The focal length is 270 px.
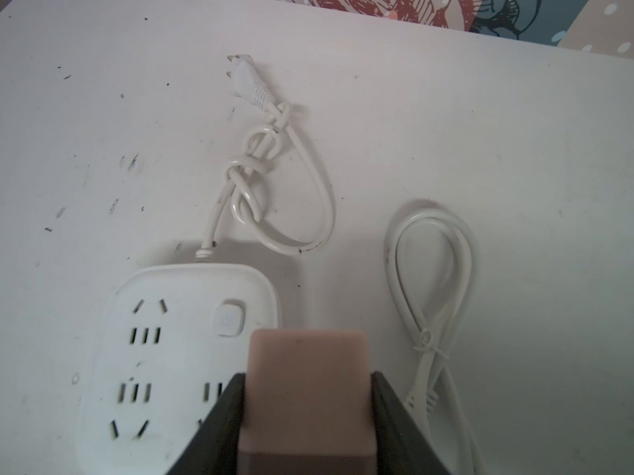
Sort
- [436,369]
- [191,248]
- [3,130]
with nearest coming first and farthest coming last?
[436,369]
[191,248]
[3,130]

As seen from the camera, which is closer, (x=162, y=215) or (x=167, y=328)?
(x=167, y=328)

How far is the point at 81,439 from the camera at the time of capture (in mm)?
124

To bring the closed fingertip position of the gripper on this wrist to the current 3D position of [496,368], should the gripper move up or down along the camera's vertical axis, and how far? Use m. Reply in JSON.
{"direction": "down", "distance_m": 0.024}

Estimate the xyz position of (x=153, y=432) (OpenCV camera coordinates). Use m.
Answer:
(-0.078, 0.086, 0.125)

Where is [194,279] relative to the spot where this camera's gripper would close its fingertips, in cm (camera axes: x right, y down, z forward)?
(-6.5, -2.7, 5.4)

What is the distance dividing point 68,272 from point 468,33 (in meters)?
0.394

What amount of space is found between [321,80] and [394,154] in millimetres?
96

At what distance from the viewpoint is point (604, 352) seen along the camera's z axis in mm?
168

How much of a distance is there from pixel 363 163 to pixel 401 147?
0.115 feet

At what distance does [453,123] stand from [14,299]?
1.142ft

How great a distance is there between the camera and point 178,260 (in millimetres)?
184

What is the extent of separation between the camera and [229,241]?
189 millimetres

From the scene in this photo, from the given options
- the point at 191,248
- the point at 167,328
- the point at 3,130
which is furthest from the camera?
the point at 3,130

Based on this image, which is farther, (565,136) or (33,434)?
(565,136)

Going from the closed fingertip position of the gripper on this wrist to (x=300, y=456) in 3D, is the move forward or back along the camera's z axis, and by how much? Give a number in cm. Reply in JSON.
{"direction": "back", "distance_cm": 2.0}

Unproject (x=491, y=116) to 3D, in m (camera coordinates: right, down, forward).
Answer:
(0.147, -0.096, 0.229)

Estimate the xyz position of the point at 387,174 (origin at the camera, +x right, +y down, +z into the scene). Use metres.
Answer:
(0.055, -0.046, 0.209)

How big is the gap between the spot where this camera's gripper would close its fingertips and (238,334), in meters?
0.058

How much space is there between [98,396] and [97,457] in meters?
0.024

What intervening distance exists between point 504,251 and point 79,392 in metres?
0.284

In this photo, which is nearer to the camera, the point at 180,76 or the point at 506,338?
the point at 506,338

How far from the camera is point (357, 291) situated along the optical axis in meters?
0.178

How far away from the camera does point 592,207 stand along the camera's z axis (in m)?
0.201

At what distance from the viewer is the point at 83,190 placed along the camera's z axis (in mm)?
202

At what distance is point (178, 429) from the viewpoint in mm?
125

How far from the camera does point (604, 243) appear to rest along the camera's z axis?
19.2 centimetres
